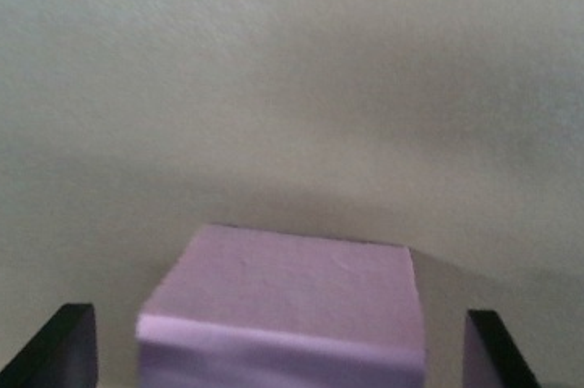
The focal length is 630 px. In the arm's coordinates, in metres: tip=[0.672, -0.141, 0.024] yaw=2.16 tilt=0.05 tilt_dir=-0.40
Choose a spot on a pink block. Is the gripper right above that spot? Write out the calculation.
Pink block: at (285, 311)
Spot straight below the gripper: (281, 342)
Error right in the picture ≈ 0.003 m
Error up in the picture ≈ 0.017 m
Picture right, in the arm's axes = (cos(yaw), sin(yaw)) = (cos(2.16), sin(2.16)) = (-0.556, 0.831)
Picture up, in the arm's axes = (-sin(yaw), cos(yaw)) = (-0.831, -0.556)
Move = error right × picture right + error up × picture up = 0.003 × (-0.556, 0.831) + 0.017 × (-0.831, -0.556) = (-0.016, -0.007) m
Goal = tip + move = (0.672, -0.141) + (-0.016, -0.007) = (0.656, -0.148) m
Length of the move = √((-0.016)² + (-0.007)²) = 0.017 m
Lined up (within 0.02 m)? 0.017 < 0.02, so yes
